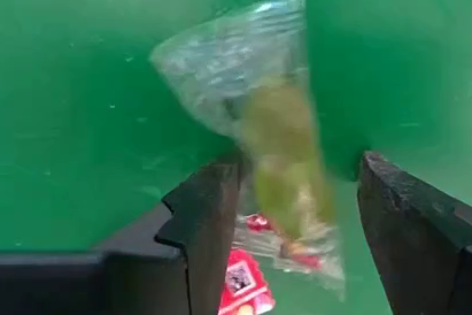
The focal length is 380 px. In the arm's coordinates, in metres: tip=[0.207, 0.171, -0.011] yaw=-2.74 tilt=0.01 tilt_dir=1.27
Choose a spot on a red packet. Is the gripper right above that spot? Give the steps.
Red packet: at (246, 300)
Spot straight below the gripper: (305, 174)
Offset right in the image ≈ -0.017 m
Offset up in the image ≈ -0.033 m
Image right, in the arm's axes = (cos(yaw), sin(yaw)) = (cos(-2.74), sin(-2.74)) = (-0.920, -0.391)
Image up, in the arm's axes = (-sin(yaw), cos(yaw)) = (0.391, -0.920)
Move = offset right · image right + offset up · image up = -0.017 · (-0.920, -0.391) + (-0.033) · (0.391, -0.920) = (0.003, 0.037) m
New position = tip + move = (0.207, 0.171) + (0.003, 0.037) = (0.210, 0.208) m
Length of the move = √(0.003² + 0.037²) = 0.037 m
Lined up (within 0.02 m)? 0.037 ≥ 0.02, so no
